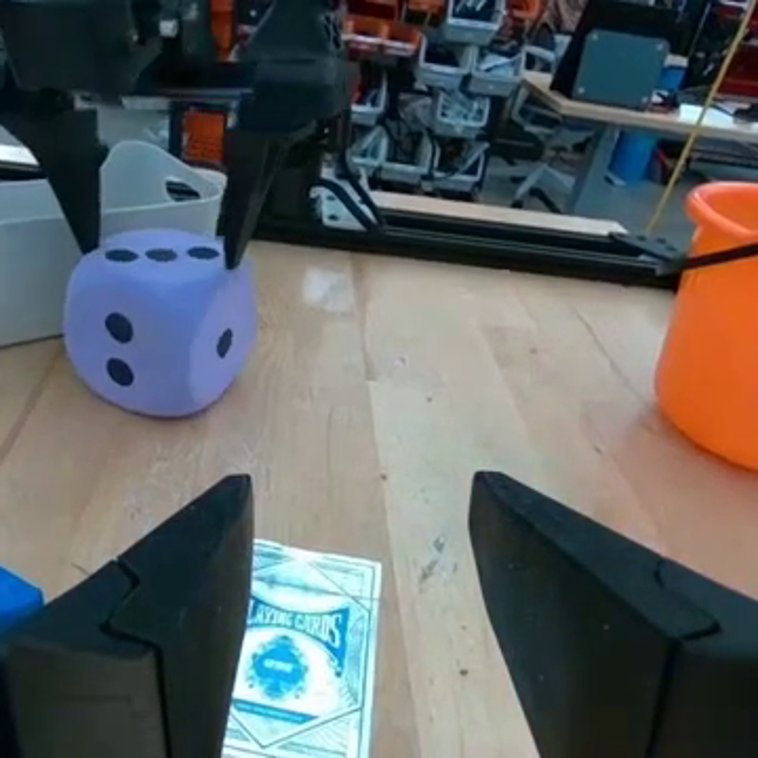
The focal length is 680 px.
To reach the grey bin located at (20, 234), the card would have to move horizontally in the image, toward the left.
Horizontal move in the image needed to bring the purple die to the card: right.
The vertical direction in the picture that takes the grey bin located at (20, 234) to the card is down.
For the purple die versus the card in the camera frame, the vertical direction is up.
In terms of distance from the viewer, the grey bin located at (20, 234) is, compared with the card, farther.
